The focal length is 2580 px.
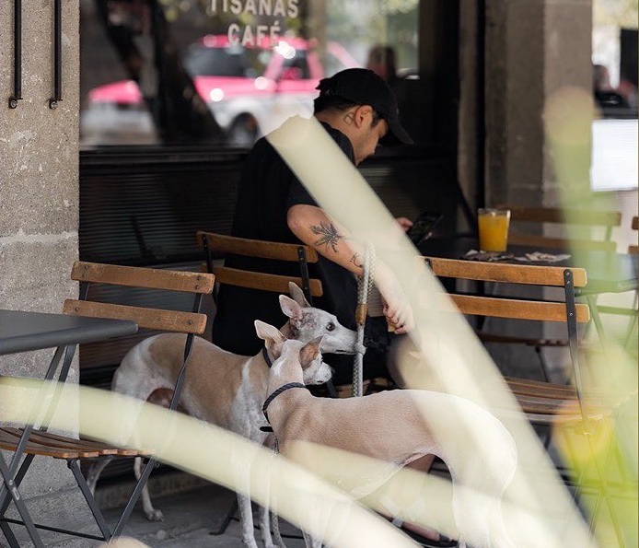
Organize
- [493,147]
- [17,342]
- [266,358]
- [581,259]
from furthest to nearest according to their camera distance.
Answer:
[493,147] → [581,259] → [266,358] → [17,342]

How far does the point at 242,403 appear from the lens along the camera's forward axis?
9.14 metres

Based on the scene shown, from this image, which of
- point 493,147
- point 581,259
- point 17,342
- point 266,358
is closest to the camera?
point 17,342

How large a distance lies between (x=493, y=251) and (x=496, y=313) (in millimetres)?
2071

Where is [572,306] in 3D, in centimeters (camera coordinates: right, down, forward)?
(82, 10, 841)

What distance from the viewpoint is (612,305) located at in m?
16.4

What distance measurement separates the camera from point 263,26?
512 inches

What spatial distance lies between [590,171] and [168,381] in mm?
5432

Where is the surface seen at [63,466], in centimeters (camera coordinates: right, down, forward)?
(-97, 73, 981)

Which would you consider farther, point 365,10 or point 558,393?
point 365,10

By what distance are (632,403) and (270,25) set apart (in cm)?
338

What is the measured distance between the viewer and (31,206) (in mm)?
9406

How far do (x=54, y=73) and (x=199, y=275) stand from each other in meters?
1.38

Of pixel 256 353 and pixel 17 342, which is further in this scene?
pixel 256 353

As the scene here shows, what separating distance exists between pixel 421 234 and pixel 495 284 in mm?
2439

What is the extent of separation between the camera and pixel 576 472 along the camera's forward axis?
11891mm

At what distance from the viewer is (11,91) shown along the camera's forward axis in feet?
30.1

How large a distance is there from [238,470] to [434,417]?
1926 mm

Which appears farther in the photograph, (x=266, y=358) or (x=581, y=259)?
(x=581, y=259)

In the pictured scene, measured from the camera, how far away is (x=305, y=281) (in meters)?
9.45

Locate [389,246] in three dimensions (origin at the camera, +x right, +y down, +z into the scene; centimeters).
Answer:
(27, -11, 997)

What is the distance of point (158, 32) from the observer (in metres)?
13.8

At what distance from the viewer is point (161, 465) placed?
11391 millimetres
